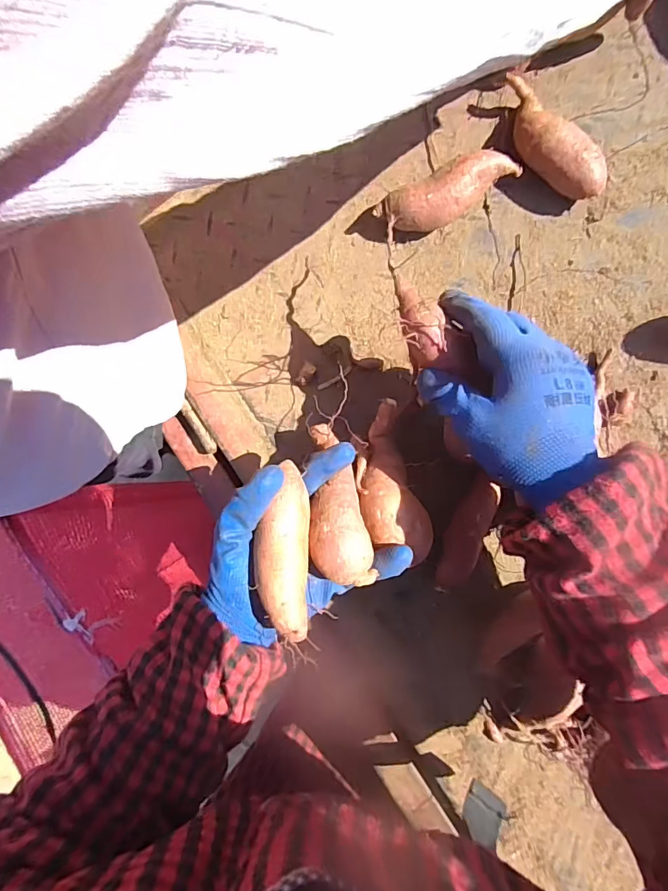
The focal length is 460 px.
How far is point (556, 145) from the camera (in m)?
0.36
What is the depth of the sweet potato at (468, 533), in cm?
40.2
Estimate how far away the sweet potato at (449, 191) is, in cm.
39.2
